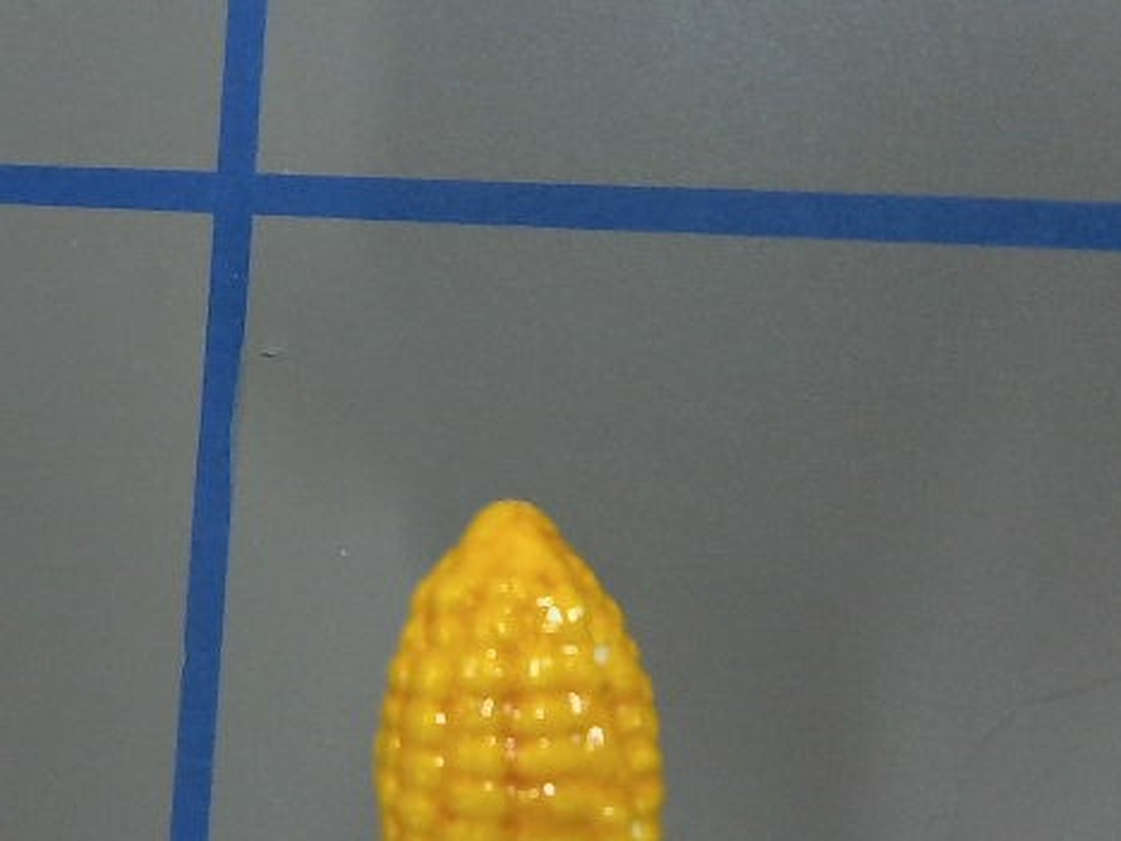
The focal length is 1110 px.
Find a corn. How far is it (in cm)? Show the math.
Pixel: (513, 748)
Edges: (379, 729), (657, 729)
Size in pixels = 657 - 379 = 278 px
Physical size ~ 3.7 cm
Distance from the camera = focal length * physical size / size in pixels = 1110 * 3.7 / 278 = 14.8 cm
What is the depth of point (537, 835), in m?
0.137
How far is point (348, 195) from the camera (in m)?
0.265
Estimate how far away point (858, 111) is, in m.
0.242
